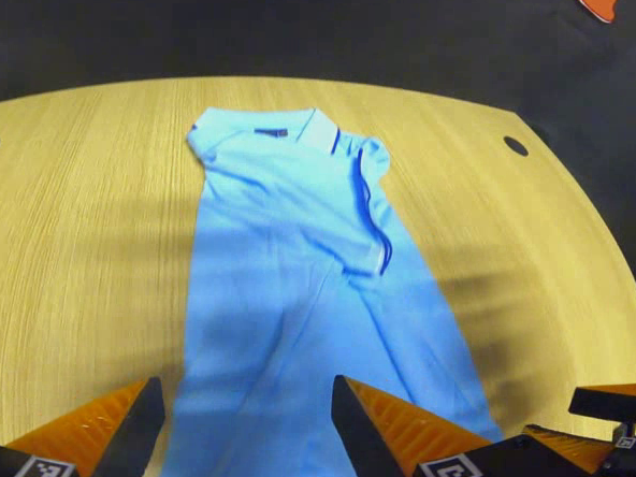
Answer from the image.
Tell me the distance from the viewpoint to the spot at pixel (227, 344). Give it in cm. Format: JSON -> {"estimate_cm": 19.4}
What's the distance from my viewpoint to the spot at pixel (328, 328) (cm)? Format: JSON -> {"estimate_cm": 21.0}
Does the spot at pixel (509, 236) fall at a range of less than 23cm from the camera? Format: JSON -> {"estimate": false}
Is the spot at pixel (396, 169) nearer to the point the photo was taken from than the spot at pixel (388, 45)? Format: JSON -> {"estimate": true}
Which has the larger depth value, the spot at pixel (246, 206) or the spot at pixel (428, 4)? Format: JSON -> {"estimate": "spot at pixel (428, 4)"}
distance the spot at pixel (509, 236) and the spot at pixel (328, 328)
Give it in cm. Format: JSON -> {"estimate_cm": 21.6}
